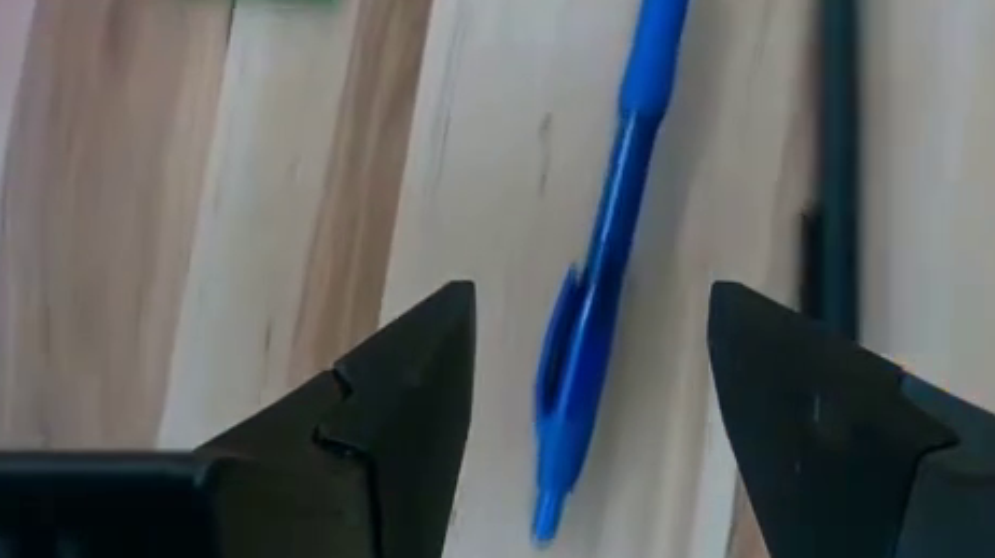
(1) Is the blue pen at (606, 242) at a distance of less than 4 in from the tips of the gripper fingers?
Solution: yes
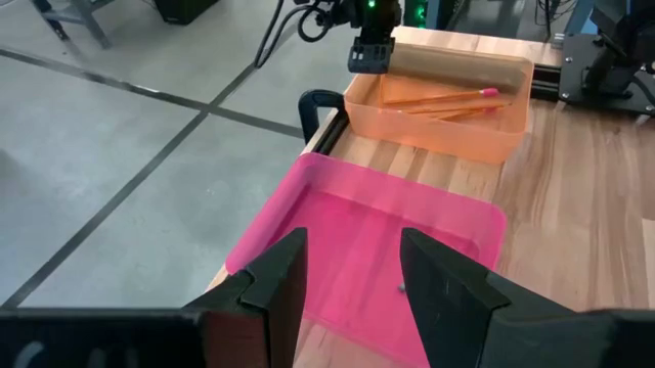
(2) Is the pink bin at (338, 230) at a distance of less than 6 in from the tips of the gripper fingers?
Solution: no
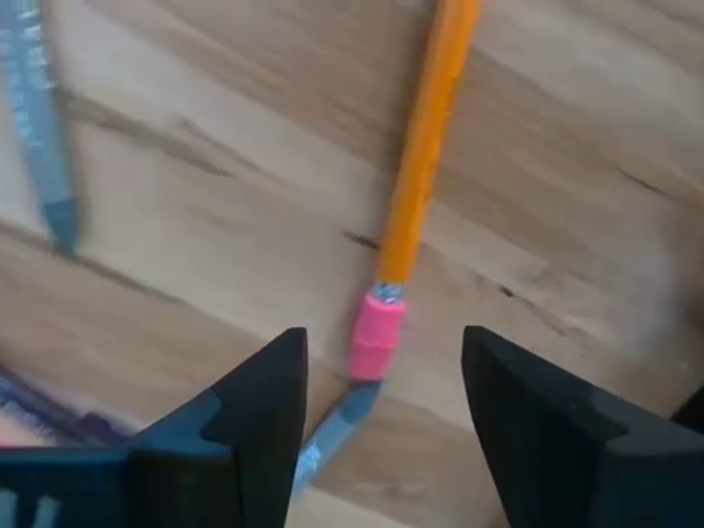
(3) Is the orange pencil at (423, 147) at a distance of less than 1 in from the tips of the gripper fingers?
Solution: no
